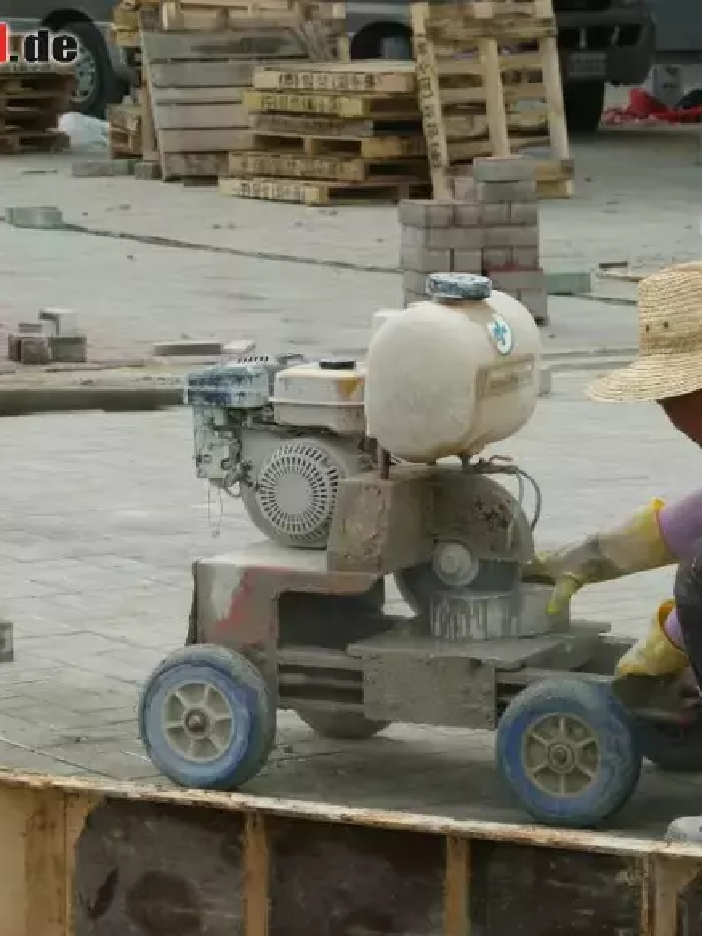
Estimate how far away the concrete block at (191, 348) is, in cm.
1418.8
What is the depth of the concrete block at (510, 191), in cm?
1490.6
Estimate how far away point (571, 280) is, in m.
17.188
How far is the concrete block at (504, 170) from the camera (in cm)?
1495.3
